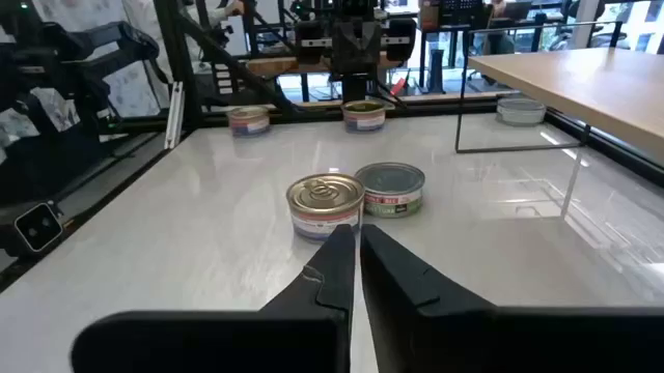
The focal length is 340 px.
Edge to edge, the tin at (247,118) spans 0.057 metres.
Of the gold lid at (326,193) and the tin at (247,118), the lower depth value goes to the gold lid.
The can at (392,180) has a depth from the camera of 0.417 metres.
